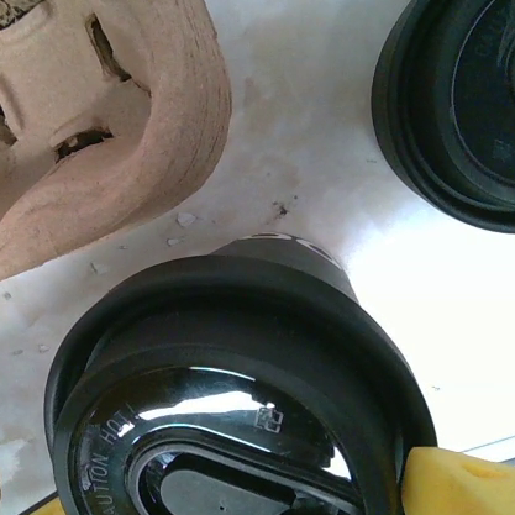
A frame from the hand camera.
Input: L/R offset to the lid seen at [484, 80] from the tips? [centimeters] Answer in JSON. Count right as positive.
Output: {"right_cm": 7.7}
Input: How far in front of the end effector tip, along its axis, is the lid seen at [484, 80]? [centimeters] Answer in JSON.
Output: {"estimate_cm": 7.2}
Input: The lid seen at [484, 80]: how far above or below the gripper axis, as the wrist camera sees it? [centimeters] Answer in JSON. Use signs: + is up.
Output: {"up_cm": 6.7}
